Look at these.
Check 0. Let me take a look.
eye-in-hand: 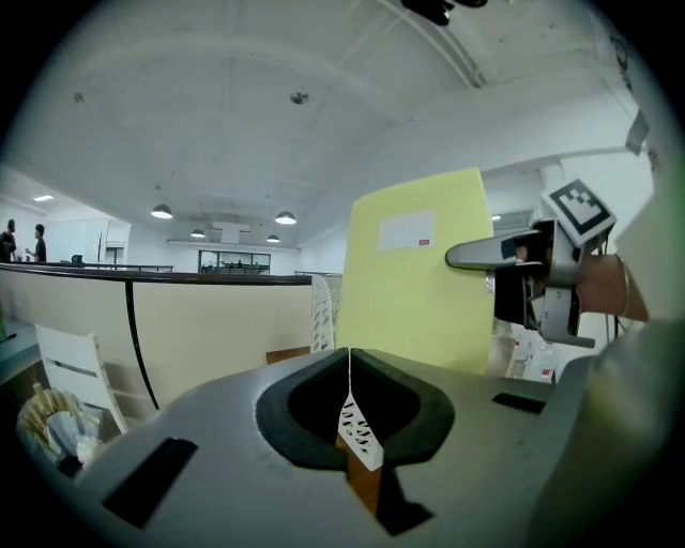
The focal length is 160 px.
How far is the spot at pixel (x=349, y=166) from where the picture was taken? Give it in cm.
339 cm

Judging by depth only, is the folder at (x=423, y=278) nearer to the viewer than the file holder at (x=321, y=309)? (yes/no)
Yes

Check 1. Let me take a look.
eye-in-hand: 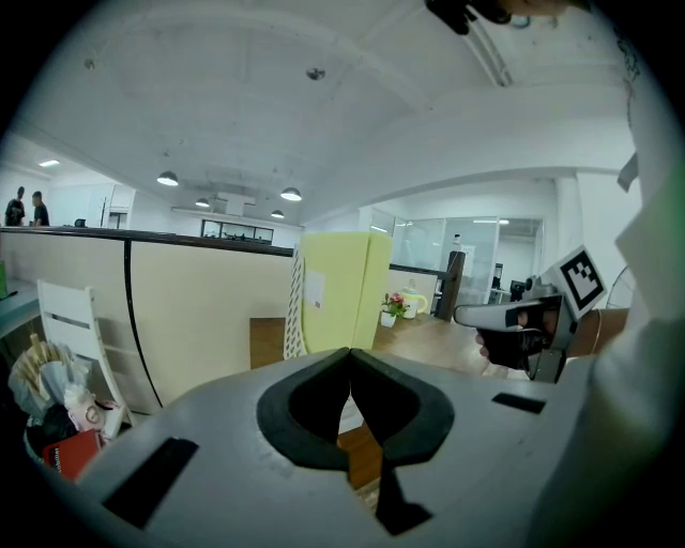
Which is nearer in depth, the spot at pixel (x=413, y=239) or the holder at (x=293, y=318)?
The holder at (x=293, y=318)

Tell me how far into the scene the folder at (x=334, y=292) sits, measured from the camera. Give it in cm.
21 cm

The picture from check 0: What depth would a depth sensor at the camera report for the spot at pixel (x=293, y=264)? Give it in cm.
630 cm

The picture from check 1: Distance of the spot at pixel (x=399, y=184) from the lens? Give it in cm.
238 cm

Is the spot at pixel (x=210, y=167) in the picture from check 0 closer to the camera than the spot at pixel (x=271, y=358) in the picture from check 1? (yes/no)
No

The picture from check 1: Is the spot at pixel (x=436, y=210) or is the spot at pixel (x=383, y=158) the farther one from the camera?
The spot at pixel (x=436, y=210)

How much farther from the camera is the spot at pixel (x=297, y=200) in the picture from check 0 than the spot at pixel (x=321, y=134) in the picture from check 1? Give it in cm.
188 cm

